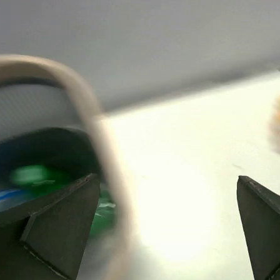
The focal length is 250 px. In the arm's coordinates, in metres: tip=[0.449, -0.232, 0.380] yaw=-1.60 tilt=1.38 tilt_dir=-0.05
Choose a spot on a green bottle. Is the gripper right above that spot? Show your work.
Green bottle: at (34, 177)
Going straight down, the gripper lands at: (151, 250)
Offset right in the image ≈ -0.176 m
Offset up in the image ≈ 0.078 m
Image right, in the arm's axes = (cos(yaw), sin(yaw)) = (cos(-1.60), sin(-1.60)) = (-0.029, -1.000)
Image up, in the arm's axes = (-sin(yaw), cos(yaw)) = (1.000, -0.029)
Move = offset right × image right + offset up × image up = -0.176 × (-0.029, -1.000) + 0.078 × (1.000, -0.029) = (0.083, 0.174) m
Goal = tip + move = (0.449, -0.232) + (0.083, 0.174) = (0.532, -0.058) m
Distance to move = √(0.083² + 0.174²) = 0.193 m
Lined up (within 0.02 m)? 0.193 ≥ 0.02, so no
